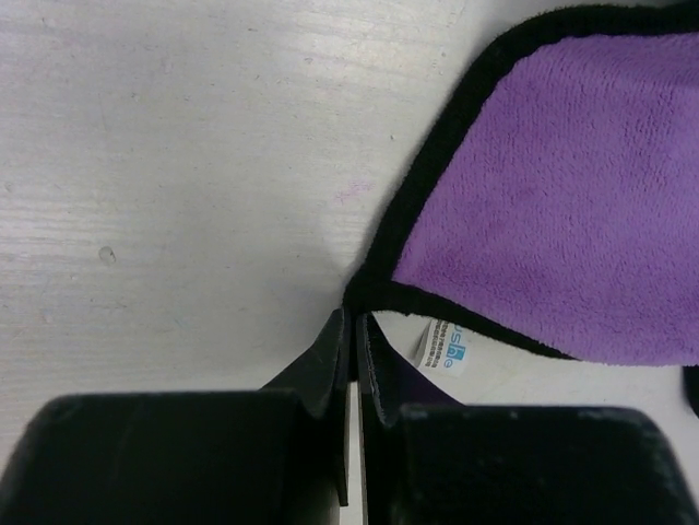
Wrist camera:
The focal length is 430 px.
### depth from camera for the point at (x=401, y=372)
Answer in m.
Maybe 0.090 meters.

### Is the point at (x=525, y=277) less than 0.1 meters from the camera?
no

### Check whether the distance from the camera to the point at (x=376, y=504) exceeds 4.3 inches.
no

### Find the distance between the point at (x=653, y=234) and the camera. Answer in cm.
It's 16.7 centimeters away.

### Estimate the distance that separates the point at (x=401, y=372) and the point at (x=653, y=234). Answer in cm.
~13.6 centimeters

